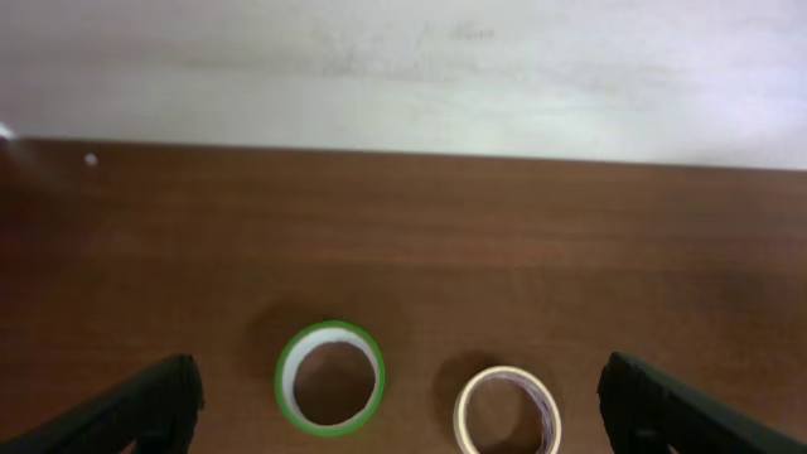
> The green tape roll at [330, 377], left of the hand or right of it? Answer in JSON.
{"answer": "left"}
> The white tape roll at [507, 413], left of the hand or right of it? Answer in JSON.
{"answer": "right"}
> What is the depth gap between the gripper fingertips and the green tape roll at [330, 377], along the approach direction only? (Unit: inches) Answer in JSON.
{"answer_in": 8.3}
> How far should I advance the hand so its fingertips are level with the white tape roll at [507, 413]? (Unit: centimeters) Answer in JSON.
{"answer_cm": 19.3}
